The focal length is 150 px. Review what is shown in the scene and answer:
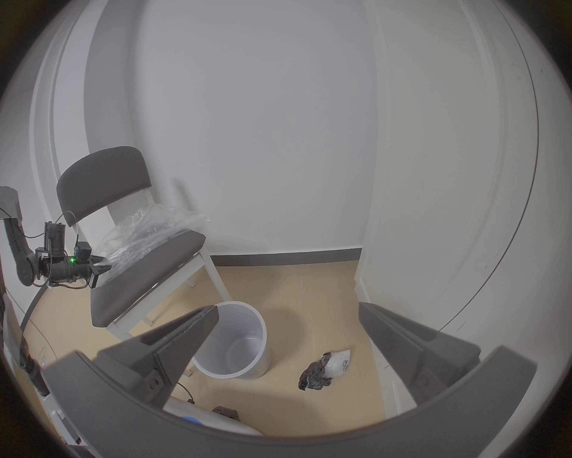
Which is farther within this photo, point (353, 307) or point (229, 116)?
point (353, 307)

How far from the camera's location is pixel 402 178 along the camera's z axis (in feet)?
0.947

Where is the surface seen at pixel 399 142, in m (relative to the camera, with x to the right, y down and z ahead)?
(0.256, -0.198, 0.271)

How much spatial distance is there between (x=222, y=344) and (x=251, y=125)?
848 mm

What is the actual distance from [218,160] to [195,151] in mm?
119

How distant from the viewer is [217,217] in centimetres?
75.3

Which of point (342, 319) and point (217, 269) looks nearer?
point (342, 319)

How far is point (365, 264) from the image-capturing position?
1.731 ft

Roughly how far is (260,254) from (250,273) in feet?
0.417

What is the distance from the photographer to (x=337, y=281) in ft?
2.491

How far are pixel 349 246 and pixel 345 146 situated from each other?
51.7cm

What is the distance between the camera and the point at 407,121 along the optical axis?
225 millimetres

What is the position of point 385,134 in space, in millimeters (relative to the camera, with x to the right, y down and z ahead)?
(257, -249, 316)

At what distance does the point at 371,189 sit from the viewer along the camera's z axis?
2.087 ft

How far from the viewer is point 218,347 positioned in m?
0.441

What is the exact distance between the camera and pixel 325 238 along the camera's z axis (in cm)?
79.4

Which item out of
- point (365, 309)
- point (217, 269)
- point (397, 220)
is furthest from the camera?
point (217, 269)

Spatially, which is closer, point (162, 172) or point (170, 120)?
point (170, 120)

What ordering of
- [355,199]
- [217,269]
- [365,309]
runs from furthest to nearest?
[217,269]
[355,199]
[365,309]

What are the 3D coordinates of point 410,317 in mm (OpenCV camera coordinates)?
(277, 195, 258)

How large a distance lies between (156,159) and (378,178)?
0.969m

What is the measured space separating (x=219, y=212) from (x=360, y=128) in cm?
74.1

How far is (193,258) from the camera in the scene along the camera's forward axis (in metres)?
0.409
